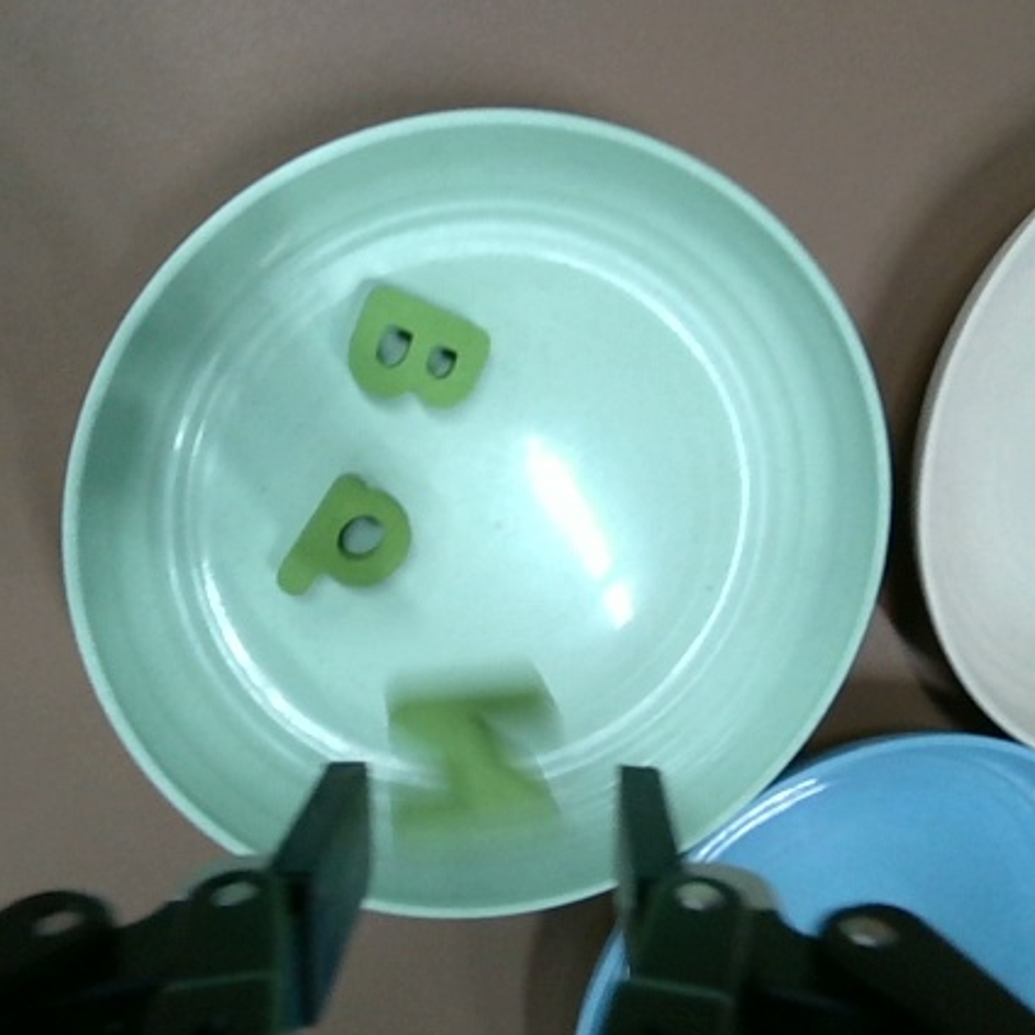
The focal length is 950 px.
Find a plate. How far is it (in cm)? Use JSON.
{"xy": [611, 484], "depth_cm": 25.2}
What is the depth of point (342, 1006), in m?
0.28
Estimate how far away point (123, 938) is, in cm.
11.6
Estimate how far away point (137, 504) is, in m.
0.21
